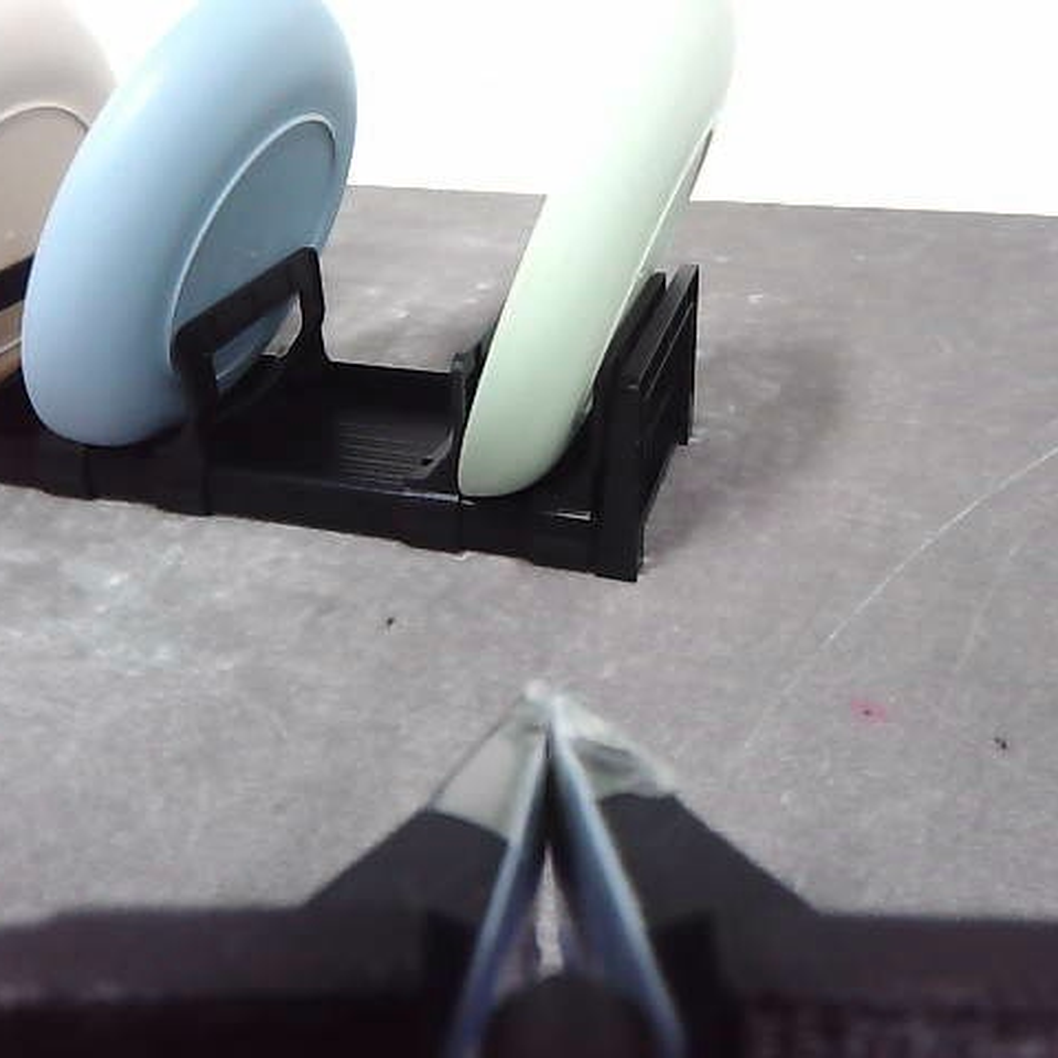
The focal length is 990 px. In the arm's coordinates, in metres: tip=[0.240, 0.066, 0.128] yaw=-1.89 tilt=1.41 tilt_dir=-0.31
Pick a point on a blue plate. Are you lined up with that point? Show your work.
Blue plate: at (208, 170)
Where the gripper would land if it went straight down: (545, 1028)
Gap right in the image ~ -0.114 m
Gap up in the image ~ 0.238 m
Image right, in the arm's axes = (cos(yaw), sin(yaw)) = (cos(-1.89), sin(-1.89)) = (-0.314, -0.949)
Image up, in the arm's axes = (-sin(yaw), cos(yaw)) = (0.949, -0.314)
Move = gap right * image right + gap up * image up = -0.114 * (-0.314, -0.949) + 0.238 * (0.949, -0.314) = (0.262, 0.033) m
Target = tip + move = (0.240, 0.066) + (0.262, 0.033) = (0.502, 0.099) m
Distance to move = sqrt(0.262**2 + 0.033**2) = 0.264 m
Lined up (within 0.02 m)? 0.264 >= 0.02, so no
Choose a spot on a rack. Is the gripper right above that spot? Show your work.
Rack: at (320, 441)
Where the gripper would land if it went straight down: (545, 1028)
Gap right in the image ~ -0.103 m
Gap up in the image ~ 0.302 m
Image right, in the arm's axes = (cos(yaw), sin(yaw)) = (cos(-1.89), sin(-1.89)) = (-0.314, -0.949)
Image up, in the arm's axes = (-sin(yaw), cos(yaw)) = (0.949, -0.314)
Move = gap right * image right + gap up * image up = -0.103 * (-0.314, -0.949) + 0.302 * (0.949, -0.314) = (0.319, 0.003) m
Target = tip + move = (0.240, 0.066) + (0.319, 0.003) = (0.559, 0.069) m
Distance to move = sqrt(0.319**2 + 0.003**2) = 0.319 m
Lined up (within 0.02 m)? 0.319 >= 0.02, so no
